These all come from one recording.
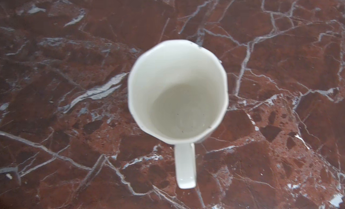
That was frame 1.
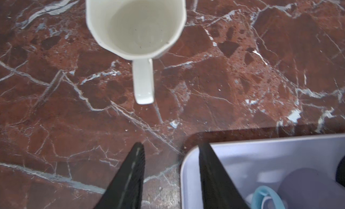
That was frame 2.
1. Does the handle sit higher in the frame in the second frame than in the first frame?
Yes
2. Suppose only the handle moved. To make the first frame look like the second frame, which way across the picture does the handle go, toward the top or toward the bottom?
Toward the top
